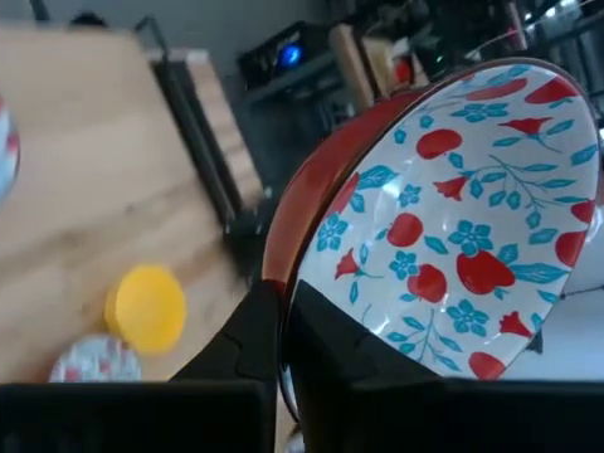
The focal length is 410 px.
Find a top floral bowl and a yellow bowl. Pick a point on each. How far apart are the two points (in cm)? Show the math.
Top floral bowl: pixel (446, 244), depth ≈ 15.7 cm
Yellow bowl: pixel (146, 308), depth ≈ 55.7 cm
Offset across the image ≈ 23.6 cm
Depth offset = 55.7 - 15.7 = 40.0 cm
Distance = sqrt(offset across the image^2 + depth offset^2) = sqrt(23.6^2 + 40.0^2) = 46.4 cm
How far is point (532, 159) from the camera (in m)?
0.135
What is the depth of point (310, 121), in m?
3.018
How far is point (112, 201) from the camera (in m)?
0.599
